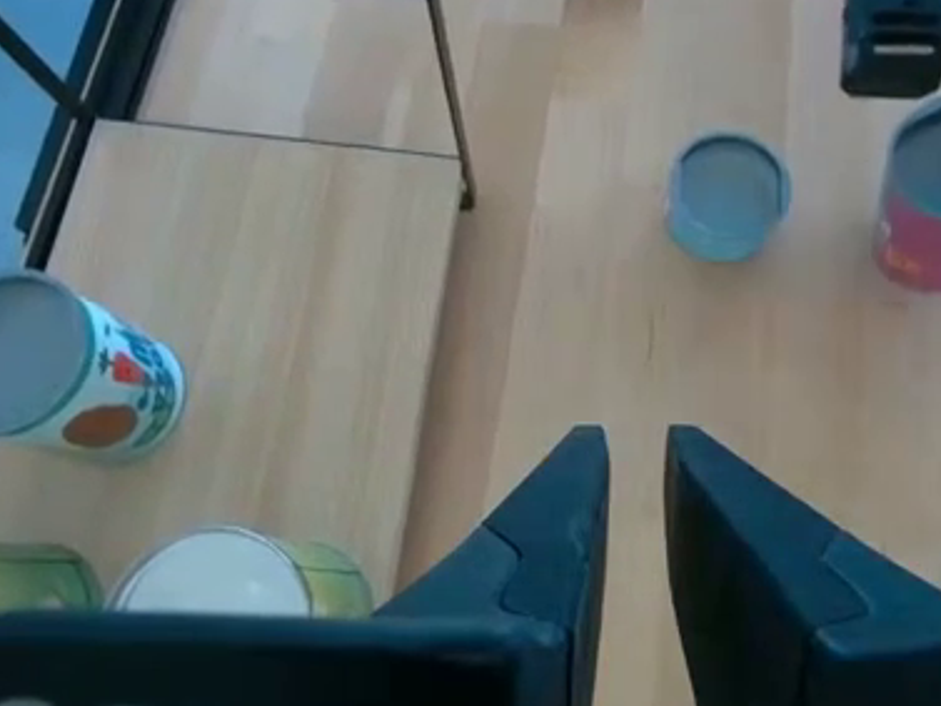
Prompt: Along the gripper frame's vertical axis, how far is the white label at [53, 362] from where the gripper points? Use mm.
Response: You'd move 63 millimetres down.

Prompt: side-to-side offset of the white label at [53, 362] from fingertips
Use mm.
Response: 201 millimetres to the left or so.

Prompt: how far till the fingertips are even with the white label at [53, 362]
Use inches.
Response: Approx. 7.2 inches.

